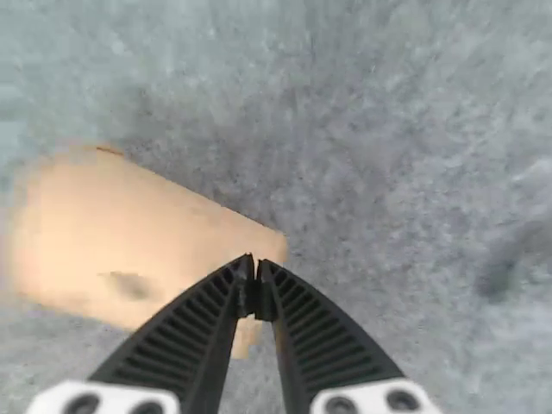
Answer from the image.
> Report the depth value at the surface at (x=53, y=47). Tell me briefly.
The scene depth at the surface at (x=53, y=47) is 210 mm.
> The surface at (x=400, y=84) closer than the surface at (x=366, y=375)? True or false?
False.
> Need depth of the surface at (x=261, y=312) from the camera. Tell me briefly.
The surface at (x=261, y=312) sits 125 mm from the camera.
